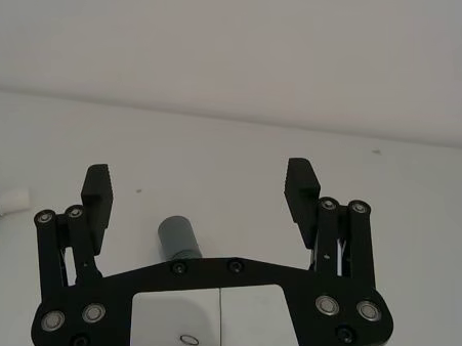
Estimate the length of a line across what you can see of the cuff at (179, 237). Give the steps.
Physical size ~ 2.7 cm
Edge pixels: (159, 240), (195, 236)
Size in pixels = sqrt((195 - 159)**2 + (240 - 236)**2) = 36 px
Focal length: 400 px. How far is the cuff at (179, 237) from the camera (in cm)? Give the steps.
Depth = focal length * physical size / size in pixels = 400 * 2.7 / 36 = 30.0 cm
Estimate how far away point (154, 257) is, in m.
0.314
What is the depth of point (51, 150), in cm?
41.9
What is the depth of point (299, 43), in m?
0.422
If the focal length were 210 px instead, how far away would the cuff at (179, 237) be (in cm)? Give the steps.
Depth = focal length * physical size / size in pixels = 210 * 2.7 / 36 = 15.8 cm
